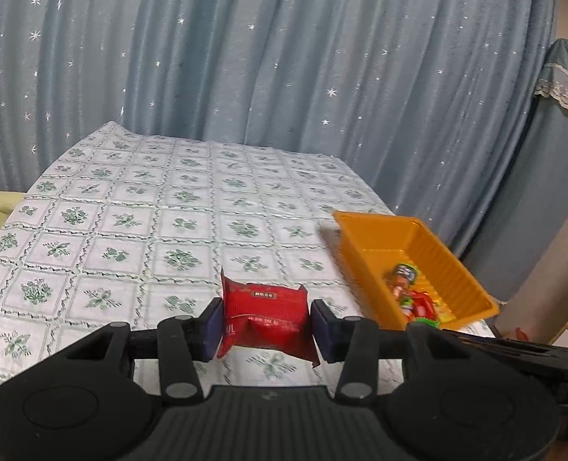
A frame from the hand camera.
Operator: When you look at this picture and think about how far things are from the camera, which would you say is nearer, the red snack packet near (265, 319) or the spot at (110, 404)?
Robot: spot at (110, 404)
Operator: Could you tell me how far apart the orange tray near (361, 251) and the red snack packet near (265, 319) really are? [mm] Leave out the unit.
Robot: 315
Operator: The spot at (242, 245) and the spot at (276, 8): which is further from the camera?
Robot: spot at (276, 8)
Operator: Depth to the spot at (230, 329), please. [mm] Leave out the unit.
Robot: 136
